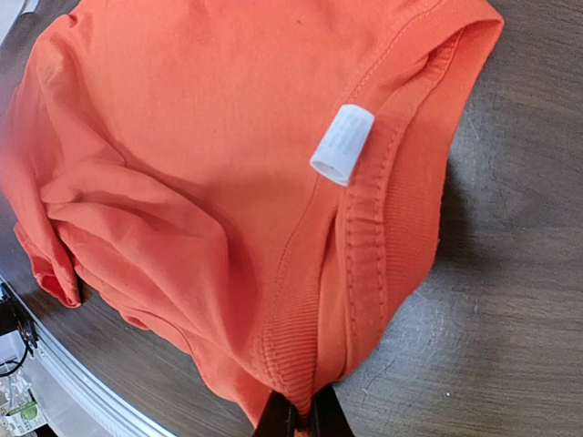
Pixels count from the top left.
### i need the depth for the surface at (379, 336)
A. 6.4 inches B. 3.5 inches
B

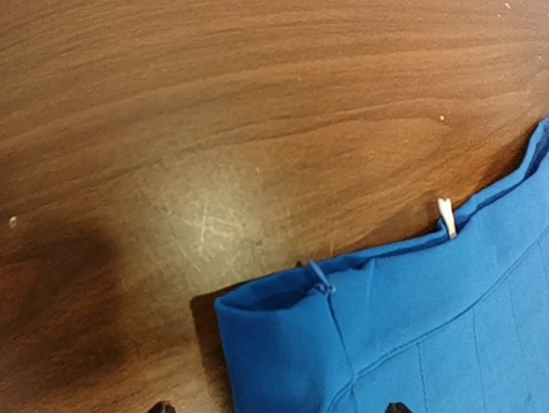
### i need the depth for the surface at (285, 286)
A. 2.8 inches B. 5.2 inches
B

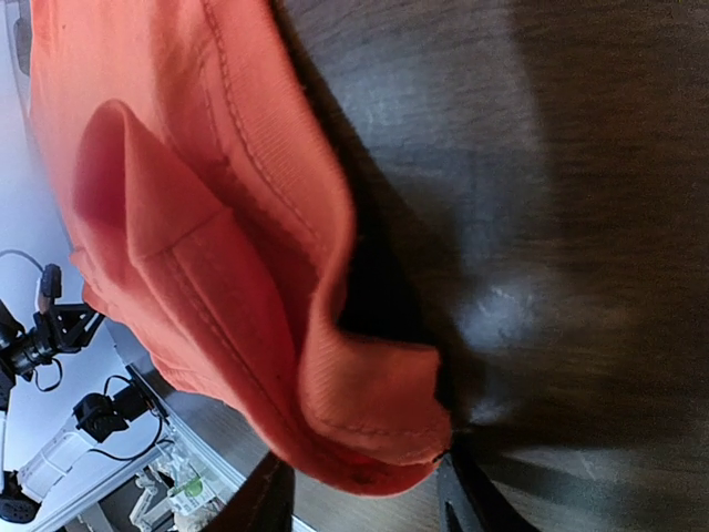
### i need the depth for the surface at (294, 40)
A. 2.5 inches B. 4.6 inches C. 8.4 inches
A

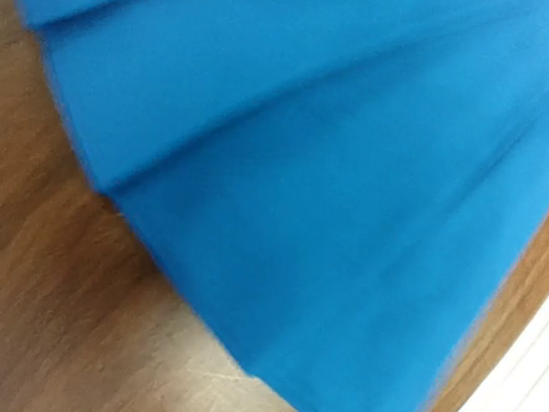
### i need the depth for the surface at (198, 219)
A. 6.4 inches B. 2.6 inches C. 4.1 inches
A

